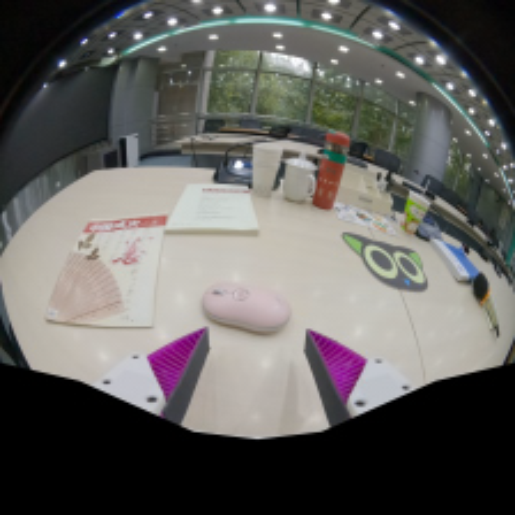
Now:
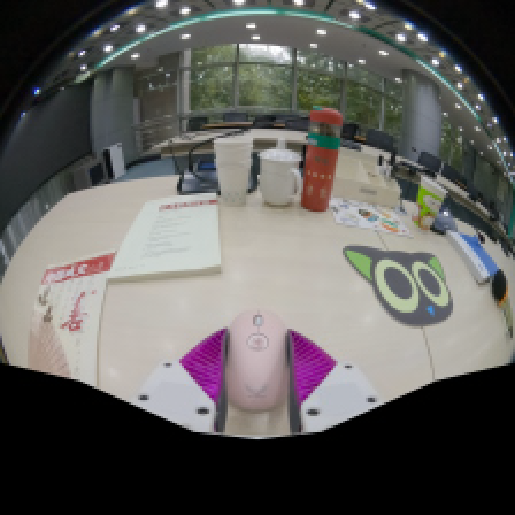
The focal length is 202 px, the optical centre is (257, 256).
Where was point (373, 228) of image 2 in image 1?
[366, 226]
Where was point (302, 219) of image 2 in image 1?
[312, 212]
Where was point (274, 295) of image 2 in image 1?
[295, 251]
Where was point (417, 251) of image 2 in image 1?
[399, 245]
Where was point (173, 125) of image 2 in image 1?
[189, 123]
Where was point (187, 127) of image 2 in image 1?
[203, 127]
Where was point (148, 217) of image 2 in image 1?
[193, 194]
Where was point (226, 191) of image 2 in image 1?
[257, 185]
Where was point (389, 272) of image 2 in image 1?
[375, 253]
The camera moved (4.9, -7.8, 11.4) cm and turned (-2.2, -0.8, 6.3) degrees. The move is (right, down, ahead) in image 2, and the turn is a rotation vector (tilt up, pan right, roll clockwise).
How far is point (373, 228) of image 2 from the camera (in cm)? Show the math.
Same point in image 1: (366, 226)
Lens distortion: too large to triangulate
Depth ≈ 37.6 cm
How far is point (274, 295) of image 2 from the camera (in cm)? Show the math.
Same point in image 1: (295, 251)
Lens distortion: small
With the camera's turn undone = (295, 251) rotated by (2.2, 0.8, -6.3) degrees = (297, 239)
Shift in y = 239 - 295 = -56 px
Pixels from centre = 239 - 256 = -17 px
Depth = (focal length * move down - pixels from centre * move ahead) / shift = (202 * (-7.8) - (-17) * 11.4) / (-56) = (-1575.6 - (-193.8)) / (-56) = -1381.8 / (-56) = 24.7 cm
